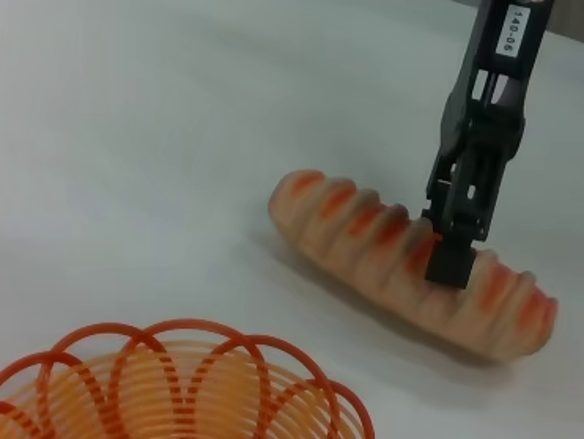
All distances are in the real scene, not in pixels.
Prompt: Please compute the straight-line distance between point 125,206 and point 564,59.
Response: 16.4 inches.

Prompt: Please compute the straight-line distance between point 433,302 and point 27,188.
Response: 8.0 inches.

Prompt: Please compute the straight-line distance between point 425,52 and point 410,188.
Response: 7.6 inches.

Prompt: Give me the range from the camera to point 27,188.
Response: 18.2 inches.

Prompt: is point 125,206 behind point 378,169 depth-wise
(Y/N)
Response: N.

